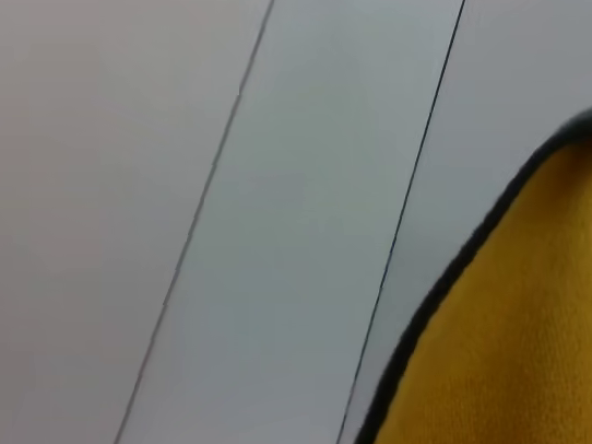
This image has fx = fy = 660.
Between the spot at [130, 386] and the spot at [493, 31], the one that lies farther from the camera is the spot at [493, 31].
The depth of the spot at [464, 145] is 844 millimeters.
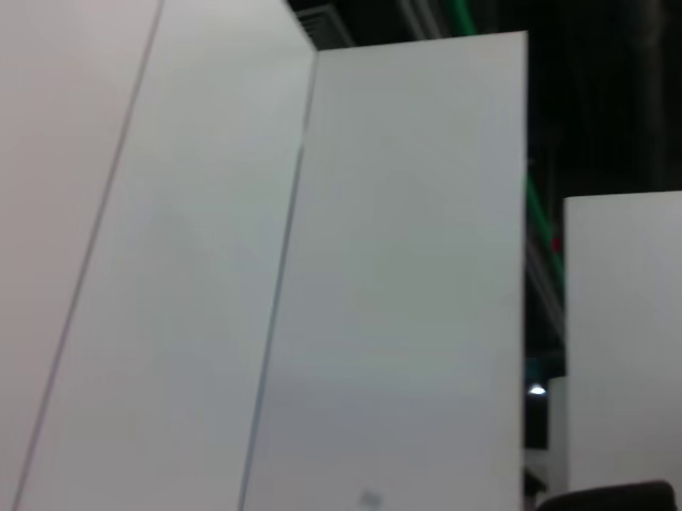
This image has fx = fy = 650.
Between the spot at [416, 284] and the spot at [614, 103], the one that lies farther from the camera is the spot at [614, 103].
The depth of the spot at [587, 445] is 1196 millimeters.
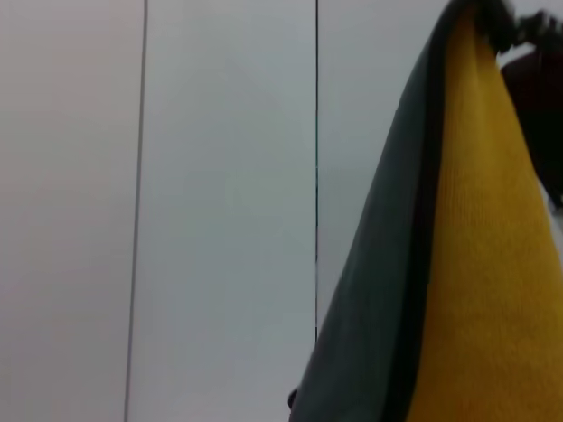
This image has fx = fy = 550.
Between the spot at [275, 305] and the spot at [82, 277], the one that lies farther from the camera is the spot at [275, 305].
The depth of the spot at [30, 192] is 463 millimeters.
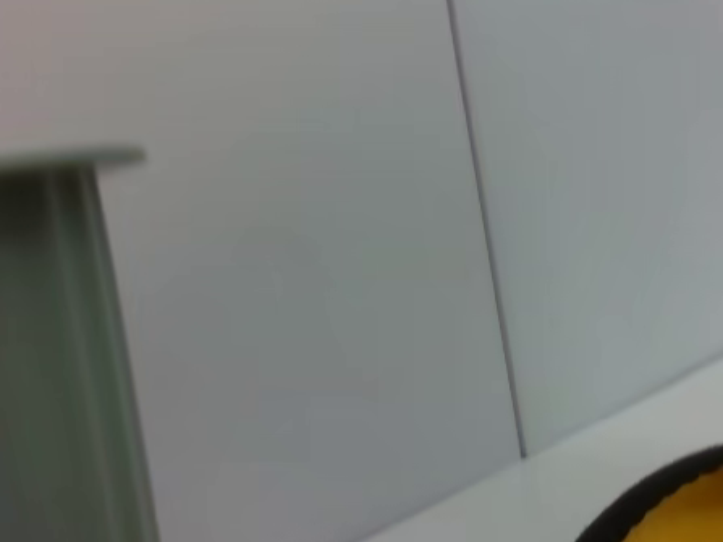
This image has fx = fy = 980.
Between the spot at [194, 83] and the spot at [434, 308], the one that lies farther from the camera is the spot at [434, 308].
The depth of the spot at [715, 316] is 775 millimeters.
